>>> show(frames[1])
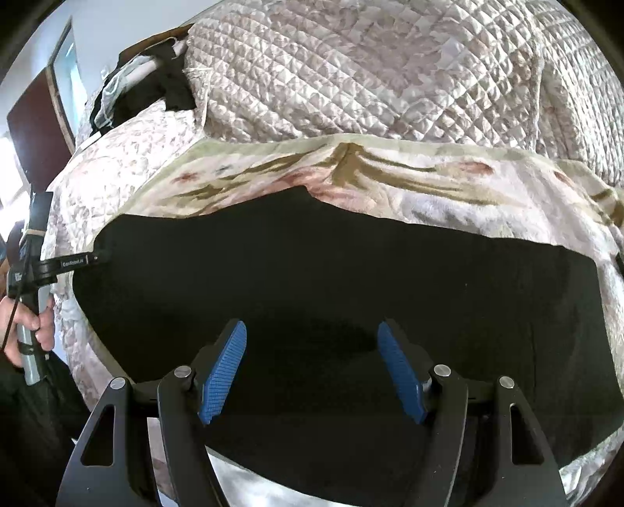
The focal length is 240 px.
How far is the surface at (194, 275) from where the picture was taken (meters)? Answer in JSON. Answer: {"result_m": 0.190}
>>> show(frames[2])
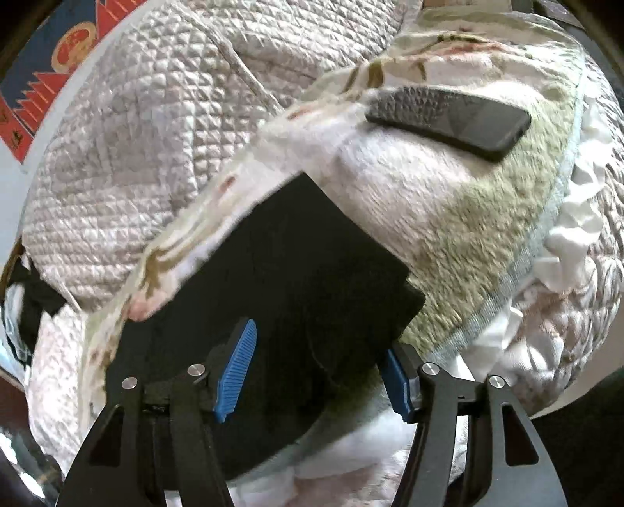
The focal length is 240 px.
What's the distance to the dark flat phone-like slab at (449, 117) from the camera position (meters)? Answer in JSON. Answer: {"result_m": 0.140}
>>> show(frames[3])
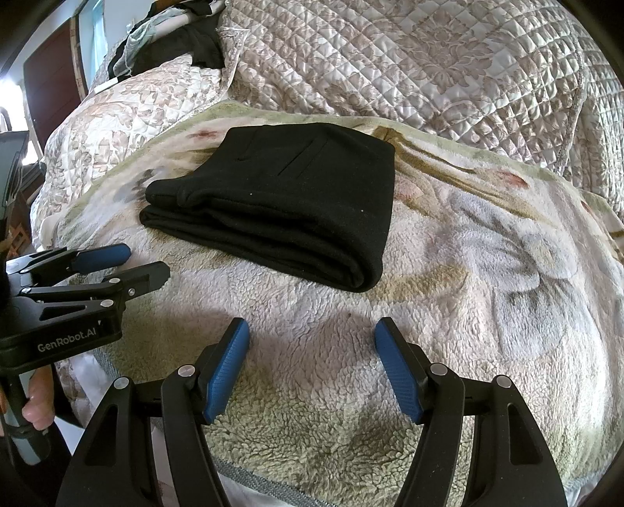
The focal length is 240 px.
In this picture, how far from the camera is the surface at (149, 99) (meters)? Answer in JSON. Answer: {"result_m": 0.304}
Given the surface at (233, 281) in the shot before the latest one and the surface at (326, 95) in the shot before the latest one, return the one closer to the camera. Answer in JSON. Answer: {"result": "surface at (233, 281) in the shot before the latest one"}
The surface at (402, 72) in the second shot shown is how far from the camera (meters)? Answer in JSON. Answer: {"result_m": 0.244}
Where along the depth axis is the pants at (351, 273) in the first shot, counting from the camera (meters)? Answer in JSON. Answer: {"result_m": 0.164}
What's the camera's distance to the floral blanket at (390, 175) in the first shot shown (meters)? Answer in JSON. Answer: {"result_m": 0.284}
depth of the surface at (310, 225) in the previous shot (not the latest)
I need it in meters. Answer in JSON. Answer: {"result_m": 0.157}
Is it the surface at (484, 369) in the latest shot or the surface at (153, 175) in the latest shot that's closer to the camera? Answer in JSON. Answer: {"result": "surface at (484, 369) in the latest shot"}
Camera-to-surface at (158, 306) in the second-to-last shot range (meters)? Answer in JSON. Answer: {"result_m": 0.277}
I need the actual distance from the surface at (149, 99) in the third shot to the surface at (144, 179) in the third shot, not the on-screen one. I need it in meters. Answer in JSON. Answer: {"result_m": 0.229}
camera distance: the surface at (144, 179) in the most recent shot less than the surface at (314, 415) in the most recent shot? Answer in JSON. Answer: {"result": false}
